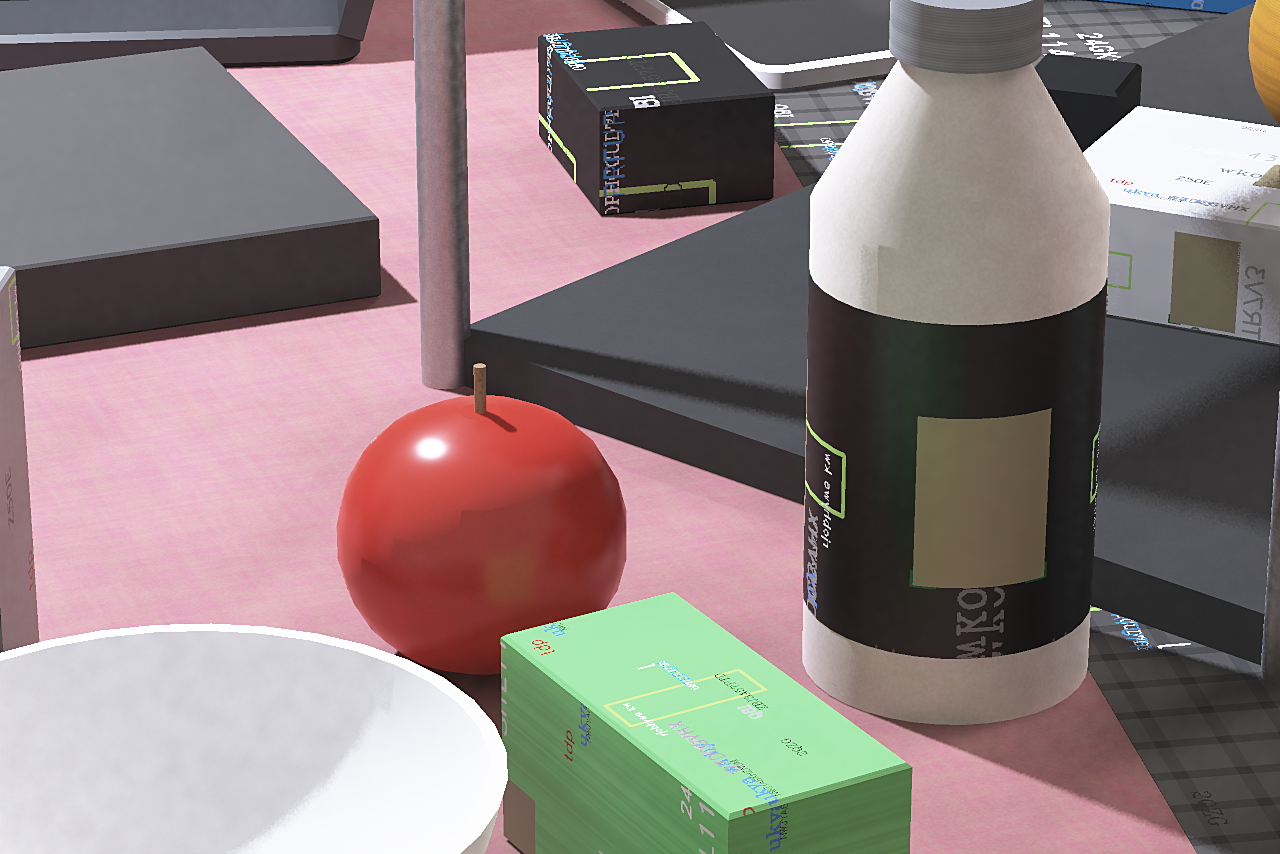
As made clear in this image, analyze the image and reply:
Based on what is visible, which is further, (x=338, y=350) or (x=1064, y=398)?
(x=338, y=350)

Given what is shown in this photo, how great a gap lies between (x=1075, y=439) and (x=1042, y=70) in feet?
0.96

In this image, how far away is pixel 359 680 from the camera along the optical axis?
2.499 feet

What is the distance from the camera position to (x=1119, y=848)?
77.4 cm

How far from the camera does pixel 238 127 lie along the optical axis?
1092 millimetres

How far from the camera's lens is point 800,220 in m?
1.05

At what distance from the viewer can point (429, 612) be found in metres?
0.81

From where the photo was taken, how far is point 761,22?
4.011 feet

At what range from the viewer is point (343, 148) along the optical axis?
114.3cm

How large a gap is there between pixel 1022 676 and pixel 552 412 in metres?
0.11

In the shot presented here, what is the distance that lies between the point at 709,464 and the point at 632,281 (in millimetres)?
93

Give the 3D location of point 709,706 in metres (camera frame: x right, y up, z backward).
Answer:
(0.013, -0.051, -0.733)

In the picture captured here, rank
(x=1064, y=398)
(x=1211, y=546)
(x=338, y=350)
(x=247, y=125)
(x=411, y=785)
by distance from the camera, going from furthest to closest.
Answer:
(x=247, y=125)
(x=338, y=350)
(x=1211, y=546)
(x=1064, y=398)
(x=411, y=785)

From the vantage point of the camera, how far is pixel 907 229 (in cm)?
78.3

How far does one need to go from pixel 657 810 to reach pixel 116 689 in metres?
0.12

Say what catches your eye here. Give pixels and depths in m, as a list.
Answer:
- box [656, 118]: 1.085 m

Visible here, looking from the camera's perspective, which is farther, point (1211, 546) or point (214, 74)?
point (214, 74)

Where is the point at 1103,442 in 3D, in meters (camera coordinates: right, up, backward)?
(0.106, -0.004, -0.922)
